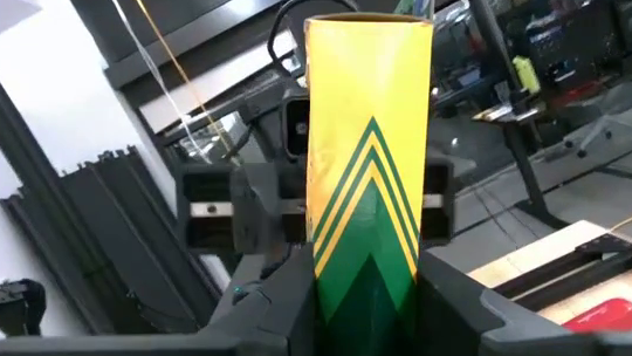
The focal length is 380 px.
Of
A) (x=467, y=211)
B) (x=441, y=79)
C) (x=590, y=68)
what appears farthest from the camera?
(x=441, y=79)

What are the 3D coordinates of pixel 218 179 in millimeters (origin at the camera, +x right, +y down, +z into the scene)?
(-62, 1, 241)

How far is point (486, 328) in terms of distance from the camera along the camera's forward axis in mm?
58

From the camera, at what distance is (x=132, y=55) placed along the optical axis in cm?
341.3

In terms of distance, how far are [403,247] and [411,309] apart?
0.58 inches

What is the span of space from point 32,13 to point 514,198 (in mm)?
4098

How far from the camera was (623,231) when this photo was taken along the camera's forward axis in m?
1.94

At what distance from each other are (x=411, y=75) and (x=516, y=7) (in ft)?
12.23

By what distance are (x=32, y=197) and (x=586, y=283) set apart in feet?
2.66

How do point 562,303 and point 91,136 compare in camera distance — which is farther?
point 91,136

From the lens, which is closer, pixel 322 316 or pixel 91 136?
pixel 322 316

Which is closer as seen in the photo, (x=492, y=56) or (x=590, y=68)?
(x=590, y=68)

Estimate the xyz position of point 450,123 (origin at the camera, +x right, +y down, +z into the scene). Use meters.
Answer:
(1.221, -0.493, 3.431)

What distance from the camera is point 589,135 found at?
3.12 m

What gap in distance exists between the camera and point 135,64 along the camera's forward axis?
3.42 metres

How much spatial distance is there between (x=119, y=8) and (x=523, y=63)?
3207 millimetres

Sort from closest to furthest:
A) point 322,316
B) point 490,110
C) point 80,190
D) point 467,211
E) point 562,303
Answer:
point 322,316 → point 562,303 → point 490,110 → point 80,190 → point 467,211

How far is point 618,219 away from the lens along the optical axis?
6.762 feet

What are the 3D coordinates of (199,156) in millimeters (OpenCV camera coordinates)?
(-1114, -205, 3671)

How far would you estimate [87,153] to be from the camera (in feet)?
10.17

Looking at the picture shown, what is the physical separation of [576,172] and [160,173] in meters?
3.48

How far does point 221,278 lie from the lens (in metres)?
3.45

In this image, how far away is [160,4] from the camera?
10.726 ft
